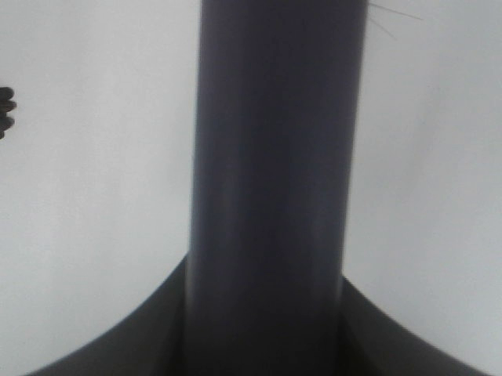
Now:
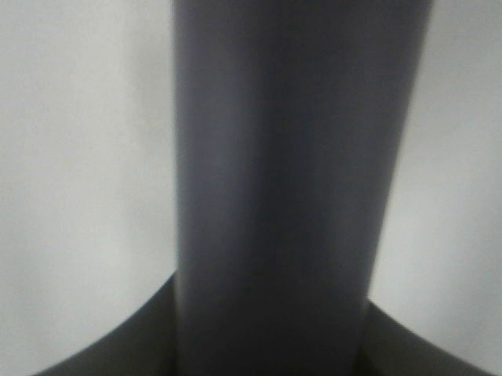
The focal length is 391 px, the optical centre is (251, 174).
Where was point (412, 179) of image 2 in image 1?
[427, 204]
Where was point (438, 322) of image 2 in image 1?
[433, 310]
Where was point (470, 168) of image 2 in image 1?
[455, 201]
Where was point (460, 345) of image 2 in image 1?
[445, 331]
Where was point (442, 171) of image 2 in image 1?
[442, 201]
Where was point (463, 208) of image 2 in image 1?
[451, 226]
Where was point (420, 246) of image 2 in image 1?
[427, 249]
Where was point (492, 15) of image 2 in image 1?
[467, 122]
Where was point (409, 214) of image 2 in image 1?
[423, 226]
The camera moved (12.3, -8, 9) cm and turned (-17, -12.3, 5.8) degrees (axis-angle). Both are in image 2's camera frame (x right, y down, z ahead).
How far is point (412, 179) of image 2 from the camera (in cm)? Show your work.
Match in image 1: (427, 204)
Lens distortion: small
Corrected for the turn = (427, 204) rotated by (17, 12.3, -5.8) degrees = (545, 56)
Shift in x = 545 − 412 = 133 px
Pixels from centre = 545 − 251 = 294 px
Depth = (focal length × move right − pixels from centre × move ahead) / shift = (391 × 12.3 − 294 × 9) / 133 = (4809.3 − 2646) / 133 = 2163.3 / 133 = 16.3 cm
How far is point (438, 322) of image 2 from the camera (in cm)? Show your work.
Match in image 1: (433, 310)
Lens distortion: small
Corrected for the turn = (433, 310) rotated by (17, 12.3, -5.8) degrees = (543, 174)
Shift in y = 174 − 322 = -148 px
Pixels from centre = 174 − 174 = 0 px
Depth = (focal length × move down − pixels from centre × move ahead) / shift = (391 × (-8) − 0 × 9) / (-148) = (-3128 − 0) / (-148) = -3128 / (-148) = 21.1 cm
